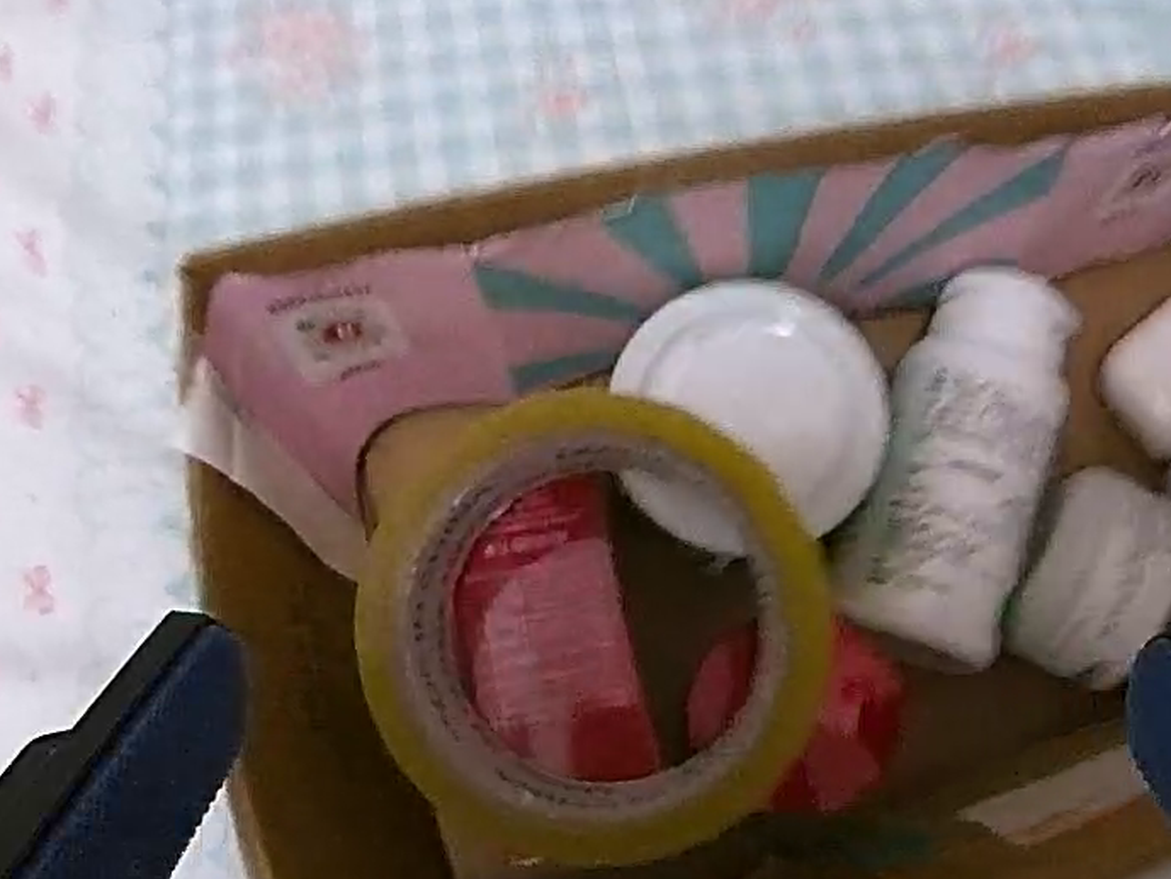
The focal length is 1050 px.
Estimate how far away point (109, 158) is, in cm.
34.2
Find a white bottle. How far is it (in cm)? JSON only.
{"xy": [979, 398], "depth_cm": 27.4}
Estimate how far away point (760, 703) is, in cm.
21.2
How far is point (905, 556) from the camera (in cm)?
25.9
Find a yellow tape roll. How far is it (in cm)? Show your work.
Location: (517, 805)
Edge pixels: (429, 472), (767, 797)
Span in pixels = sqrt((767 - 429)**2 + (797 - 472)**2) = 469 px
True span ~ 9.7 cm
Depth = focal length * true span / span in pixels = 1050 * 9.7 / 469 = 21.7 cm
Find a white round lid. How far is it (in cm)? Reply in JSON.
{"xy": [762, 359], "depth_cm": 26.6}
